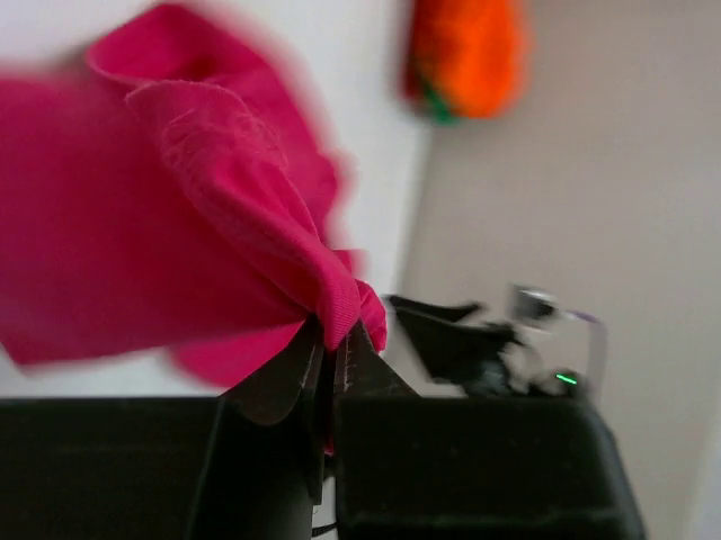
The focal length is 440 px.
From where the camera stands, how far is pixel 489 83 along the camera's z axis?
70.6 centimetres

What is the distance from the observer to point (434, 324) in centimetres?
45.2

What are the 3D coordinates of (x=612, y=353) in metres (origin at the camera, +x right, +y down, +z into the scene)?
(0.438, 0.134, 0.738)

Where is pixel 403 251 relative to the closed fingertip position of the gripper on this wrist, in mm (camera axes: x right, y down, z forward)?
(106, -61, 712)

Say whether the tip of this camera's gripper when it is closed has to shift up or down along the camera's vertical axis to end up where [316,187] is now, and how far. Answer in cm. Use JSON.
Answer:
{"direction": "up", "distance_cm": 11.2}

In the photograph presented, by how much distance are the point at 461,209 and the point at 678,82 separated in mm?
391

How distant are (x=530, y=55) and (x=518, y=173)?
208mm

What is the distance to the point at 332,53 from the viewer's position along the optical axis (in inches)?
18.75

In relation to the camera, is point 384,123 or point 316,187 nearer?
point 316,187

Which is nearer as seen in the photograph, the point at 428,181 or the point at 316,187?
the point at 316,187

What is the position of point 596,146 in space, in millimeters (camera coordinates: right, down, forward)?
(415, -216, 744)

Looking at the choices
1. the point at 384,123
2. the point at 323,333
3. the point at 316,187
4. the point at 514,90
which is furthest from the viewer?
the point at 514,90

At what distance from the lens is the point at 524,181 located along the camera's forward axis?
0.783m

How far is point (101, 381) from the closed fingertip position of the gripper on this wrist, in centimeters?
22.0

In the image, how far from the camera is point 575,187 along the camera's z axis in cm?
75.6

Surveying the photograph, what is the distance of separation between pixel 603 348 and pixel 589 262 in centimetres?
14.7

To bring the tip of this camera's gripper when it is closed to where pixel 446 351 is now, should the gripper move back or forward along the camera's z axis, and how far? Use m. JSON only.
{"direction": "forward", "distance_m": 0.302}

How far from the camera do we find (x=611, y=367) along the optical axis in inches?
29.09

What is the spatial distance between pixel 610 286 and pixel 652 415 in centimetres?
22.2

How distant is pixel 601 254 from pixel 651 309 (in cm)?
11.8

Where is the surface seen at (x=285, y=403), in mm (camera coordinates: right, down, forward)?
(-11, 22, 75)

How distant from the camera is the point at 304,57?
426 mm

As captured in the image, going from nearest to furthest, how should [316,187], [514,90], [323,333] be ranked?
[323,333] → [316,187] → [514,90]

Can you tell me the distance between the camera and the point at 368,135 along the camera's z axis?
61.6 centimetres

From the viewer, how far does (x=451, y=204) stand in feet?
2.716

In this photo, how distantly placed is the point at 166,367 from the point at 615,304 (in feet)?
2.316
